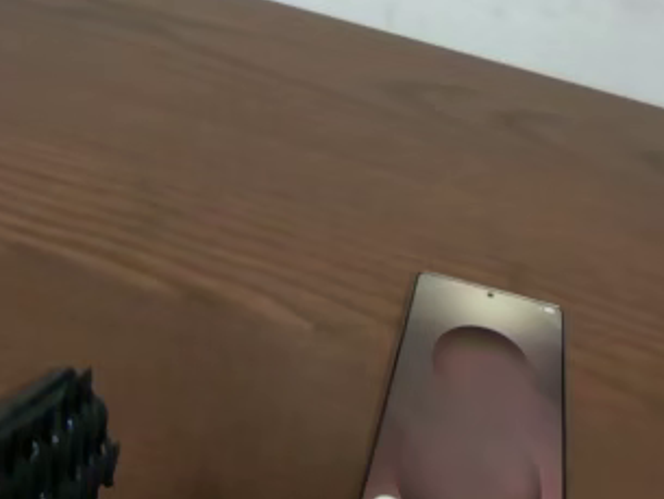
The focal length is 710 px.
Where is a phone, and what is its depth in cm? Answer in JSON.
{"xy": [466, 465], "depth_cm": 27.1}
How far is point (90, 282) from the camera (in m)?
0.308
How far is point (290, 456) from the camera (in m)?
0.264
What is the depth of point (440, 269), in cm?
37.5
